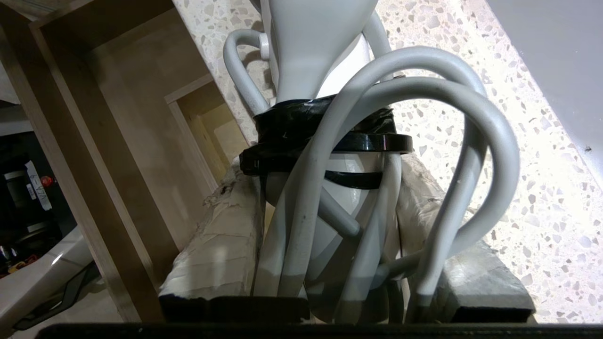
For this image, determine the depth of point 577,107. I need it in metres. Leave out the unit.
0.288

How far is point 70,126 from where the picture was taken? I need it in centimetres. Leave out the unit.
59.7

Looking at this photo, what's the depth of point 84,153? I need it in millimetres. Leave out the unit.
593

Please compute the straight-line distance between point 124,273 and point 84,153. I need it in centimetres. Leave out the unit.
24.7

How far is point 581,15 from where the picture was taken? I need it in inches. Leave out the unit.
11.9

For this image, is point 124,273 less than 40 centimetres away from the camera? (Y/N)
N

